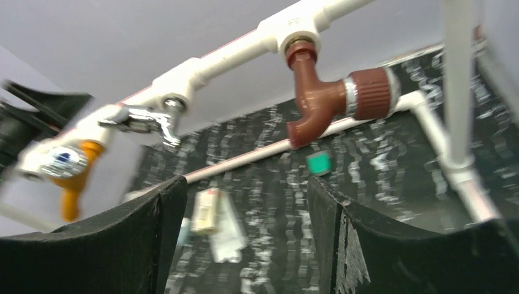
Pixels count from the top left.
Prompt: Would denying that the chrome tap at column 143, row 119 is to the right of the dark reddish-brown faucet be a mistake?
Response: No

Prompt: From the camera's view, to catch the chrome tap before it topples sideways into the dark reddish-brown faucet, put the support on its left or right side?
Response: Right

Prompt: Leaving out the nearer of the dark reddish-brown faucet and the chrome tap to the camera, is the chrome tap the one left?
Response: Yes

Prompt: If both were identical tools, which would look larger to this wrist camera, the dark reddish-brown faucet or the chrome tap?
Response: The dark reddish-brown faucet

